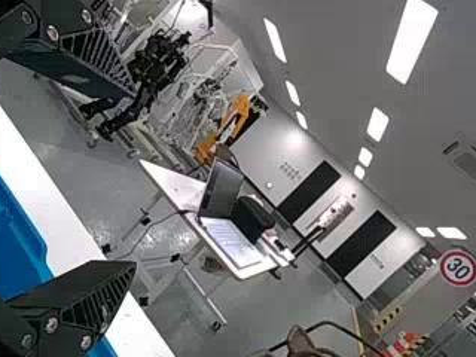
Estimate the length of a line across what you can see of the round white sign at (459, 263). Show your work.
Actual size ~ 45.2 cm
Endpoints: (459, 250), (459, 286)
Size in pixels = 286 - 250 = 36 px
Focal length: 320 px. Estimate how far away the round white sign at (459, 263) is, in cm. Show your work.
Depth = focal length * actual size / size in pixels = 320 * 45.2 / 36 = 401.8 cm
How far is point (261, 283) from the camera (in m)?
3.90
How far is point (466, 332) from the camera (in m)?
8.46
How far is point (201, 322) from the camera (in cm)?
210.5
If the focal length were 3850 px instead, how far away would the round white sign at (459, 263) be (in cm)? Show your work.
Depth = focal length * actual size / size in pixels = 3850 * 45.2 / 36 = 4833.9 cm
